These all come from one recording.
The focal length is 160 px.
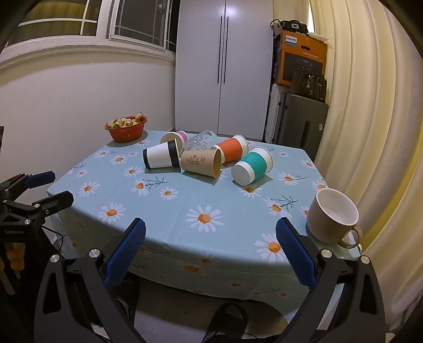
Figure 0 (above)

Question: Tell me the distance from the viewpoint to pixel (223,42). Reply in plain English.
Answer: Roughly 121.9 cm.

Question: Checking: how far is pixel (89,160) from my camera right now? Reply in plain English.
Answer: Around 44.9 cm.

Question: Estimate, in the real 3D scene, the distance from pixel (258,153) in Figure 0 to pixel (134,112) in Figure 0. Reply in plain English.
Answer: It's about 107.5 cm.

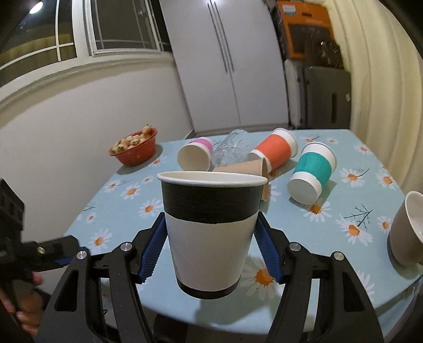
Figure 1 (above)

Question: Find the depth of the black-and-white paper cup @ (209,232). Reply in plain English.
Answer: The black-and-white paper cup @ (209,232) sits about 8.2 cm away.

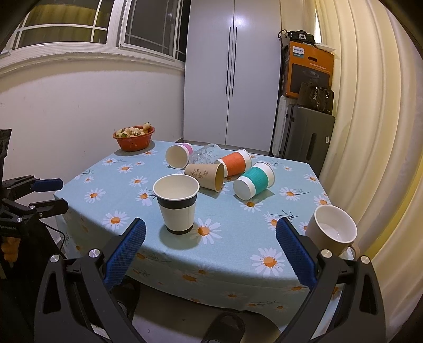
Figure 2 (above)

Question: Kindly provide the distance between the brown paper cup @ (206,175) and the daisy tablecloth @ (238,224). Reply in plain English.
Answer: The distance is about 13.4 cm.

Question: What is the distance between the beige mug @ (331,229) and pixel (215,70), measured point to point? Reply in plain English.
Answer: About 170.2 cm, straight-line.

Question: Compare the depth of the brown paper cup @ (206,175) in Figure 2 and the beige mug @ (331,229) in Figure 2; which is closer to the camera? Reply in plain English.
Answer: Going with the beige mug.

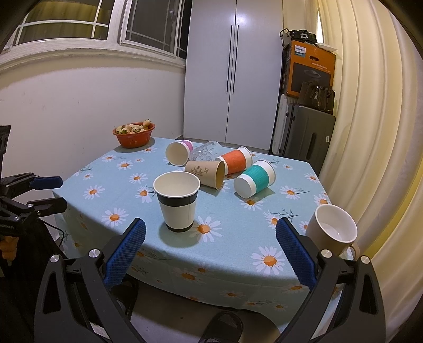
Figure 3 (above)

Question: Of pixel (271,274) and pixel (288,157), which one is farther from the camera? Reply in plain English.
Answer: Pixel (288,157).

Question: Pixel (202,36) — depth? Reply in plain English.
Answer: About 125.1 cm from the camera.

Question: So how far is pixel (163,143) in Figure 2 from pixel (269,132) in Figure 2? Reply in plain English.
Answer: Estimated: 129.0 cm.

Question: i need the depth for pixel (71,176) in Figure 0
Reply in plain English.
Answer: Maybe 36.2 cm.

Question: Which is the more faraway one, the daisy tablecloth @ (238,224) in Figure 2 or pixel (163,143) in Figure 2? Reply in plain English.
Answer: It would be pixel (163,143) in Figure 2.

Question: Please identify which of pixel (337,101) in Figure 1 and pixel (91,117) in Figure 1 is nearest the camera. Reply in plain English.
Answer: It looks like pixel (91,117) in Figure 1 is nearer.

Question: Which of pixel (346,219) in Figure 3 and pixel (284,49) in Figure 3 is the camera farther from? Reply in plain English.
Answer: Looks like pixel (284,49) in Figure 3.

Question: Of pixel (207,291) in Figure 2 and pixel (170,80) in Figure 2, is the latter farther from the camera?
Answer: Yes.

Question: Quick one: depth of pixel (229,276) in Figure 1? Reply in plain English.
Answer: I'd say 9.6 cm.

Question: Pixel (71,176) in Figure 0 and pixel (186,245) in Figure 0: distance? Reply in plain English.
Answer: My estimate is 42.2 cm.

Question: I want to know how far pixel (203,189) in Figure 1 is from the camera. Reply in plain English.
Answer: Its depth is about 7.7 cm.

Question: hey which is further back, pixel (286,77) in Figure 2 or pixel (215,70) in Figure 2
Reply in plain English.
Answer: Pixel (215,70) in Figure 2, I'd say.

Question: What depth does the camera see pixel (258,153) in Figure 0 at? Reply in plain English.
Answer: Maybe 37.3 cm.

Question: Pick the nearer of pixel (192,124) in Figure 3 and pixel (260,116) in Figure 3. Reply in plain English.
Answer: That's pixel (260,116) in Figure 3.

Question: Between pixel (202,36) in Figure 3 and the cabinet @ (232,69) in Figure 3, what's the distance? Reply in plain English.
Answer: Around 51.3 cm.

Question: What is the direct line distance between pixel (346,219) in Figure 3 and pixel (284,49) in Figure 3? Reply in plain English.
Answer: Looks like 168.8 cm.

